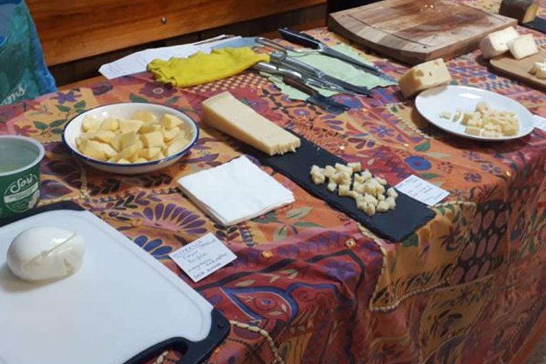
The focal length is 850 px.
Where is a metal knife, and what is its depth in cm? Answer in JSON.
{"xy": [329, 51], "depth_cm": 173.4}
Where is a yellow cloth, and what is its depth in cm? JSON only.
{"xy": [204, 66], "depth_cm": 159.5}
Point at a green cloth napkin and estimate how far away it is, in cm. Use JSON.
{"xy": [332, 70], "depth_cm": 167.3}
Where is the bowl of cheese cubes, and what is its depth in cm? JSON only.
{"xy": [129, 137], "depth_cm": 127.7}
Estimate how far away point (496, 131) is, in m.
1.490
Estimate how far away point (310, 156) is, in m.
1.367
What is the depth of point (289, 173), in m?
1.321
